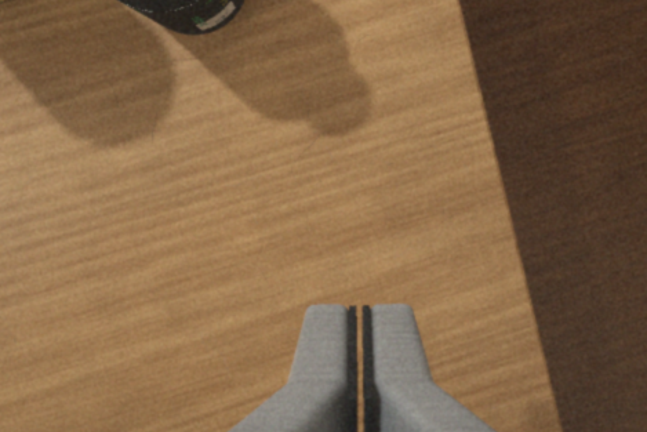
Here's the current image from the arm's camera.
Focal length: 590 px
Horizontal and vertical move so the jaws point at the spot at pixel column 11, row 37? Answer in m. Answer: 0.158 meters left / 0.010 meters up.
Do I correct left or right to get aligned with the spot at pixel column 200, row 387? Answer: Left.
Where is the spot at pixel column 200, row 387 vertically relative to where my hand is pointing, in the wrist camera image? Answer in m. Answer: 0.156 meters down.
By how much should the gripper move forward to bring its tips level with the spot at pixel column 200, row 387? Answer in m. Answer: 0.130 meters.
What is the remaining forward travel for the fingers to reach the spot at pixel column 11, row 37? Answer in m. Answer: 0.184 meters.
